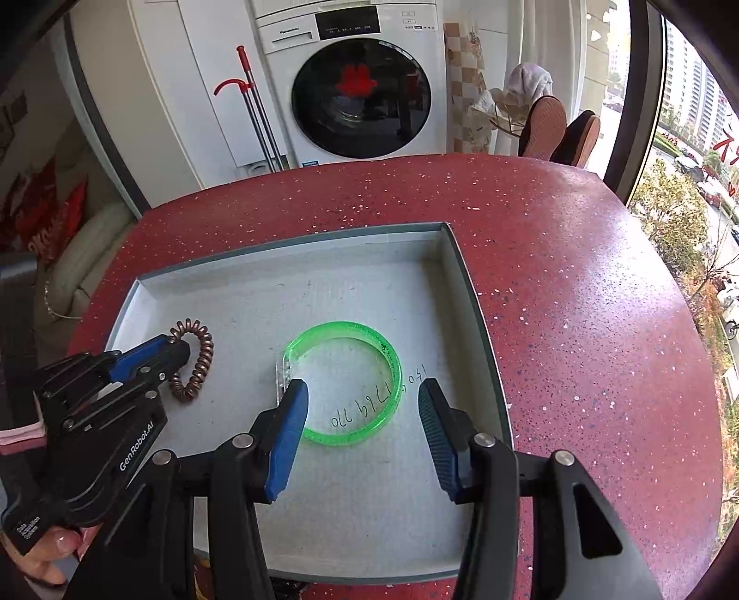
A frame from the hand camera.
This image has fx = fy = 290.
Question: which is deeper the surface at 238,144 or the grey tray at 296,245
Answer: surface at 238,144

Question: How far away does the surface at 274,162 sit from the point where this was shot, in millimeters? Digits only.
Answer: 851

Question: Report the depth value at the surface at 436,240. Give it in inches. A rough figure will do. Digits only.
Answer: 8

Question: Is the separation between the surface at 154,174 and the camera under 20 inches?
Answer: No.

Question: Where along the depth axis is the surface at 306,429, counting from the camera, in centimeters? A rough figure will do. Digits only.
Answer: 15

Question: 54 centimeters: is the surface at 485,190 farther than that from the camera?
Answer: No.

